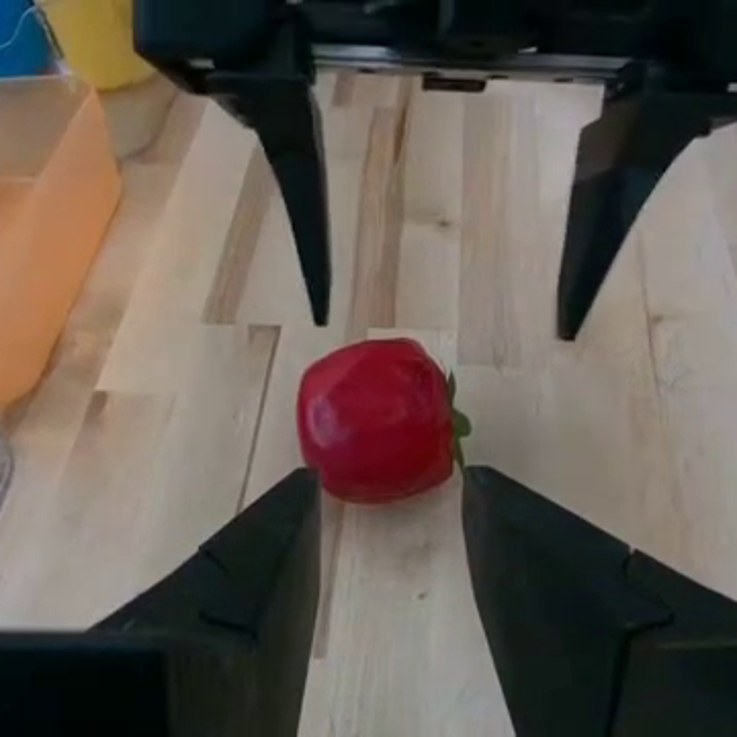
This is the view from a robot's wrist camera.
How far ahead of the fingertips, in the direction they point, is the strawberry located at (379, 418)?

About 12 centimetres.

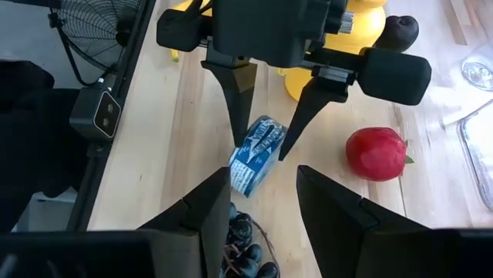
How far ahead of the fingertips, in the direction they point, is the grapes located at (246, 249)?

About 10 centimetres.

